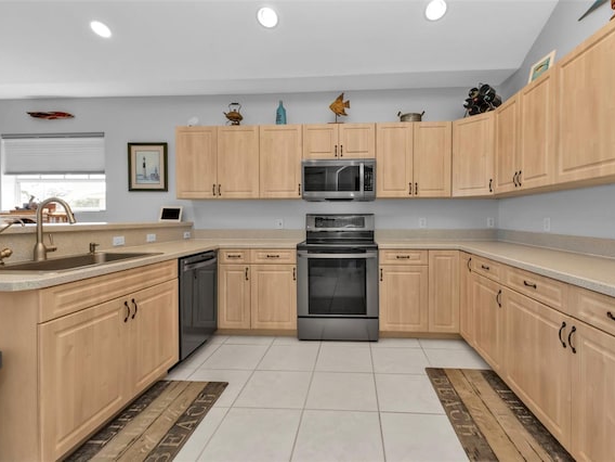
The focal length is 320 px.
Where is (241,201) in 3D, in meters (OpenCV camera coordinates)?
(-0.79, -0.36, 3.94)

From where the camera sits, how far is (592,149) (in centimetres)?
170

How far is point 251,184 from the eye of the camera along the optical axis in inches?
139

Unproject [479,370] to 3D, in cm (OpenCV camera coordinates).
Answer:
(134, 109, 249)

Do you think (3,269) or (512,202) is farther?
(512,202)

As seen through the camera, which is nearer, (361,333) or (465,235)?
(361,333)

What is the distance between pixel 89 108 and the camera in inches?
165

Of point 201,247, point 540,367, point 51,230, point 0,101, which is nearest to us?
point 540,367

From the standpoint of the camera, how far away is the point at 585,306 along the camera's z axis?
1.39m

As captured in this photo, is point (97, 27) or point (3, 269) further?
point (97, 27)

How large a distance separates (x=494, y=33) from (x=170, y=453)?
401cm

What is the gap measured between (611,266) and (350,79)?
2.78 meters

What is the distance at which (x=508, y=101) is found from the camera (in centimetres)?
270

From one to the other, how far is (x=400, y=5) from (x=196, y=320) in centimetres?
324

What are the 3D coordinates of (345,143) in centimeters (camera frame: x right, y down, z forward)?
(41, -92, 339)

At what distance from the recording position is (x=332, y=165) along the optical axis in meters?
3.34

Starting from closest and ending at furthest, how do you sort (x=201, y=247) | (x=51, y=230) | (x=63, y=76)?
(x=51, y=230) < (x=201, y=247) < (x=63, y=76)

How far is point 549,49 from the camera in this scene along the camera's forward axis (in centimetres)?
273

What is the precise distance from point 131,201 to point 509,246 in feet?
14.1

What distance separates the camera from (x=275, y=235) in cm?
389

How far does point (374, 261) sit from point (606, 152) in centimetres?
188

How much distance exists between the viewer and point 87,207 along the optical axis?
426 centimetres

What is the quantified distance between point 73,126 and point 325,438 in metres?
4.66
